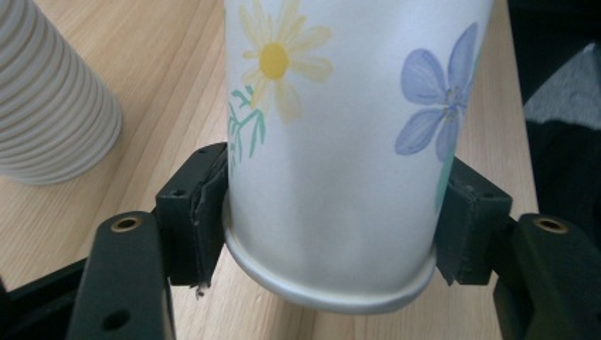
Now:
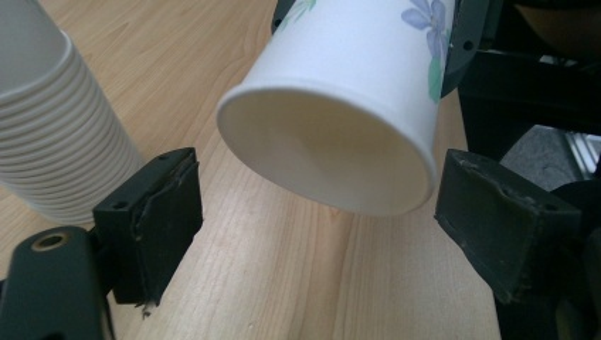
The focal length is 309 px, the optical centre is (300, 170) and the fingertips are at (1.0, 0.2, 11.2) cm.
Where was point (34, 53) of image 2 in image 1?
out of view
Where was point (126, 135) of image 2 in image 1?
[95, 74]
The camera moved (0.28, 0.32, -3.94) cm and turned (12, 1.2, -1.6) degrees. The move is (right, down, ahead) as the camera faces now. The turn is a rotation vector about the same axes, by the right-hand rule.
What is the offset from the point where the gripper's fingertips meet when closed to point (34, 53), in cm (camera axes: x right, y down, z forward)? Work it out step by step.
In image 1: out of view, so can't triangulate
Estimated depth ~ 13.4 cm
Right of the camera ~ -11.7 cm
Down from the camera ~ -5.1 cm
From the fingertips = (right, down, depth) - fingertips = (-11.7, -5.1, 13.4) - (1.0, 0.2, 11.2) = (-12.7, -5.3, 2.2) cm
Would closing now pinch that exact spot? no
